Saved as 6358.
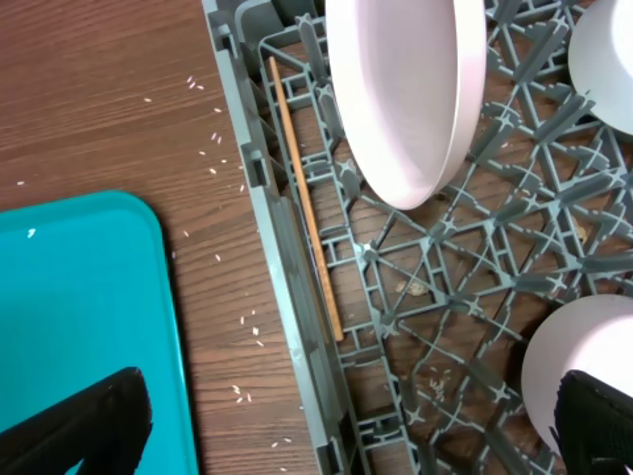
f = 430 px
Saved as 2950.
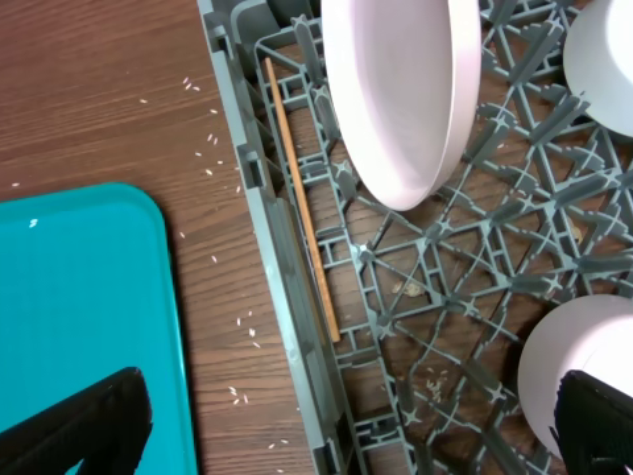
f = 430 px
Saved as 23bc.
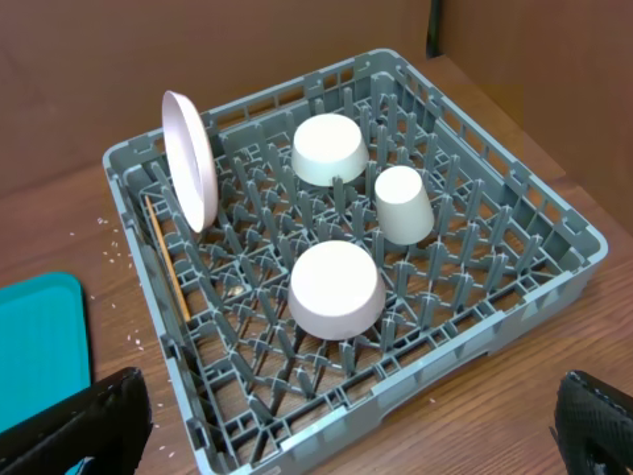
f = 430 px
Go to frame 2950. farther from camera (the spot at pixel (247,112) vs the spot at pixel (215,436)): spot at pixel (215,436)
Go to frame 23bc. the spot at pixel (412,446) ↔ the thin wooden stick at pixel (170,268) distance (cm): 38.1
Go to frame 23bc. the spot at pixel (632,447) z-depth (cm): 6.6
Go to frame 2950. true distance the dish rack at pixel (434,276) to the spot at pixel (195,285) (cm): 20.2
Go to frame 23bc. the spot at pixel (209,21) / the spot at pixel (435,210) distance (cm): 44.3
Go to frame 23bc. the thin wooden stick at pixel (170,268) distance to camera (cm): 60.0
